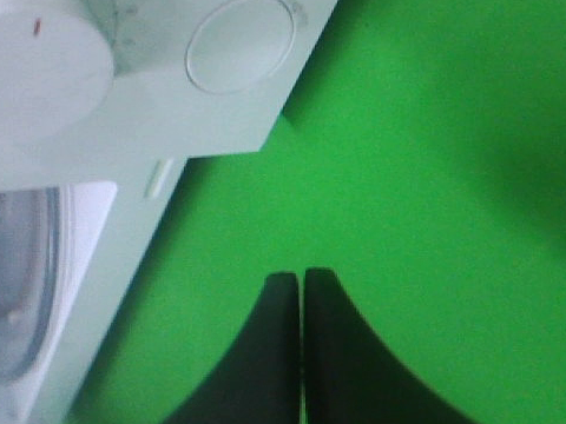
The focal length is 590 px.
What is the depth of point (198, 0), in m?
0.149
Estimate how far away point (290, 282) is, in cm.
11.2
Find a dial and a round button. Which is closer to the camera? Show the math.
Dial: at (17, 54), depth ≈ 11.9 cm
Round button: at (242, 41), depth ≈ 16.8 cm
Comparison: 11.9 < 16.8
Answer: dial
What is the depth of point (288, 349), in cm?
9.1
